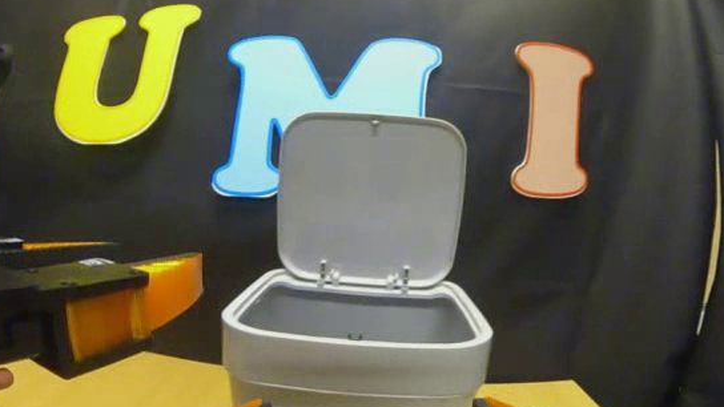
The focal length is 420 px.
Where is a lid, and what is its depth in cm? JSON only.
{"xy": [371, 165], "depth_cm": 42.9}
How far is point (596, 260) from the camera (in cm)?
70.3
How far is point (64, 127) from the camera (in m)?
0.624
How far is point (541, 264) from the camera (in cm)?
70.0
